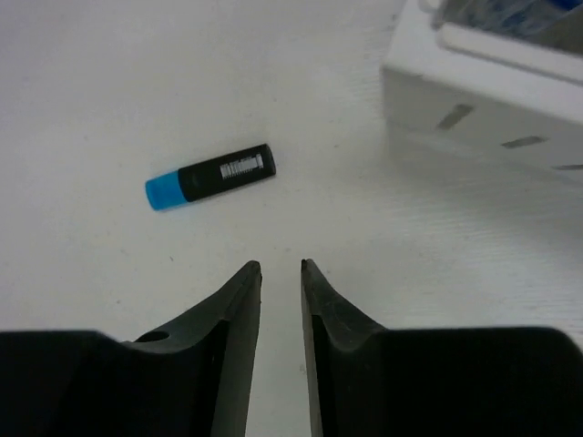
(1) Hand placement for shoving the blue cap seen at column 162, row 188 away from the gripper: right or left side of it, from the camera's view?
Solution: right
(2) In a list sorted by increasing x-coordinate, would an object exactly at the image centre come after or before the blue cap seen at column 162, row 188?
Solution: after
